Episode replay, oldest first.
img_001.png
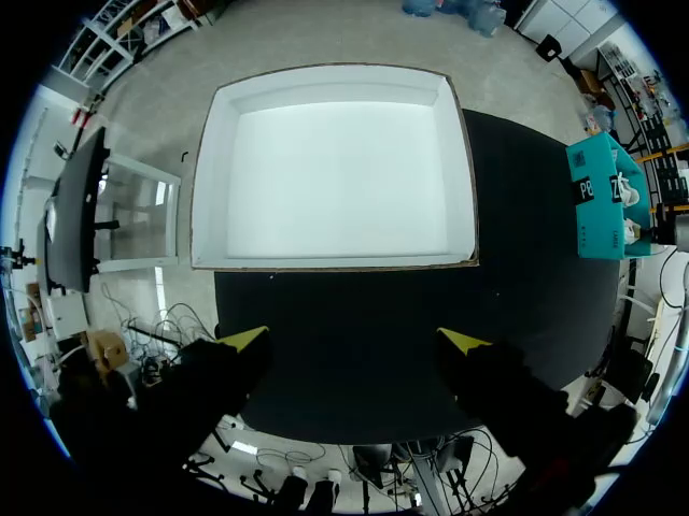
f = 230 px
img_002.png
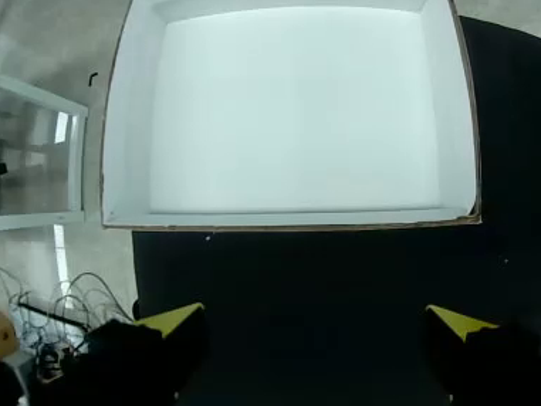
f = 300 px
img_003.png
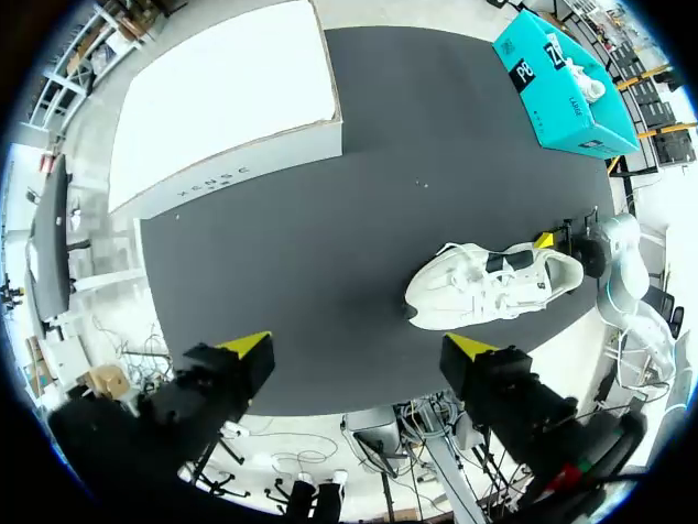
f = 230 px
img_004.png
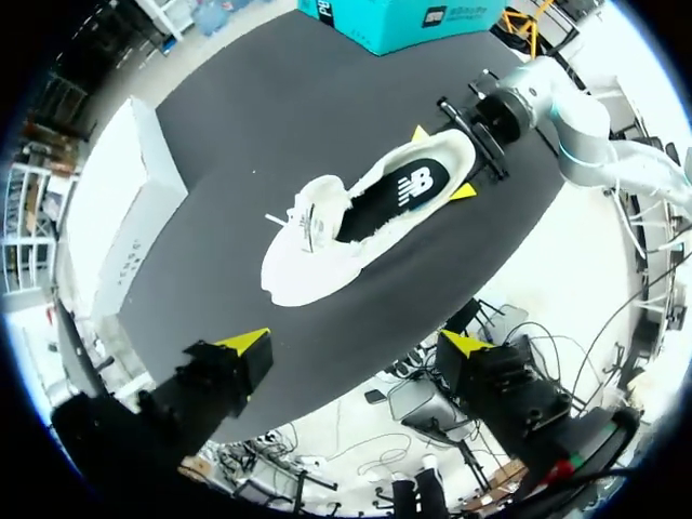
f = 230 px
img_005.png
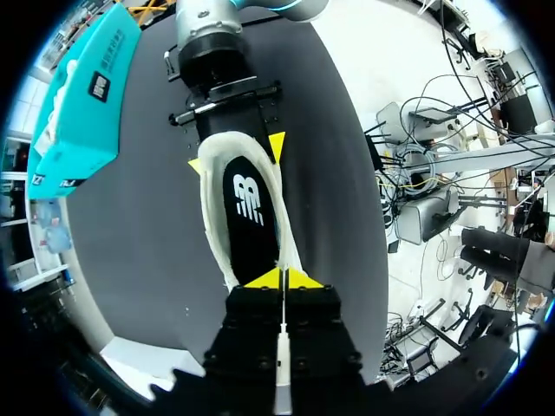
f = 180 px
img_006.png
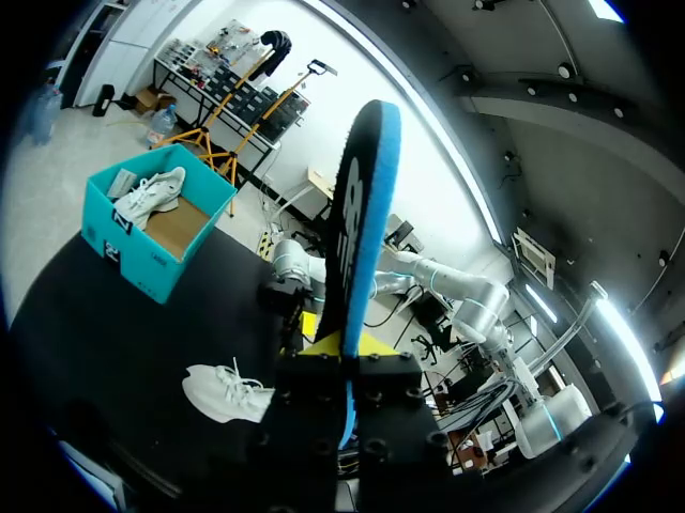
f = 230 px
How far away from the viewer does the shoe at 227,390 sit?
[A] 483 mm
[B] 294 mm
B
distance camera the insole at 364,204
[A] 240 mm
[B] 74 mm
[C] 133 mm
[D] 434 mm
B
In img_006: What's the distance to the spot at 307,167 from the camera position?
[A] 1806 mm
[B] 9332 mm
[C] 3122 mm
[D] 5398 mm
C
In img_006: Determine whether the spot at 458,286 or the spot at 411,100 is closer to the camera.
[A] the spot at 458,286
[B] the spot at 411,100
A
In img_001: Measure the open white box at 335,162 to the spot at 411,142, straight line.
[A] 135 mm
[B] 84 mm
A
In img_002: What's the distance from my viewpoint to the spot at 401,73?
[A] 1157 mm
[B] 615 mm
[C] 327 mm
C
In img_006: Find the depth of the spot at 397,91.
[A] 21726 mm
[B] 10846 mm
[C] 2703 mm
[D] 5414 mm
C
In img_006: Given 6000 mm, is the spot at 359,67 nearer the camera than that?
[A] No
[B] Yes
B
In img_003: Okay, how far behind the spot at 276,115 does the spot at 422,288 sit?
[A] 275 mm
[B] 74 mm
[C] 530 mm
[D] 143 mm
B
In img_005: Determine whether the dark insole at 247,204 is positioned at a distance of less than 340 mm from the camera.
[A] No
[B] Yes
B
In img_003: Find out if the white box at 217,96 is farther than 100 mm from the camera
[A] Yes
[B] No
A
